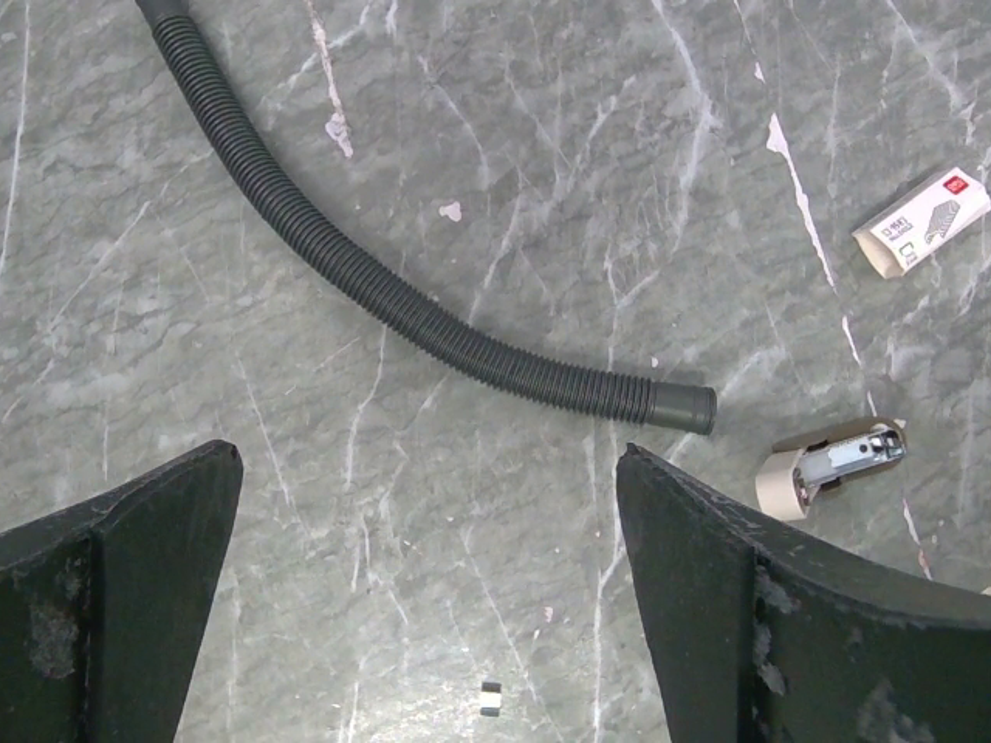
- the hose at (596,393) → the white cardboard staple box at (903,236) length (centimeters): 17.1
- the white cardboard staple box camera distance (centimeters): 32.9
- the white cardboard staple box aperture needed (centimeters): 3.0
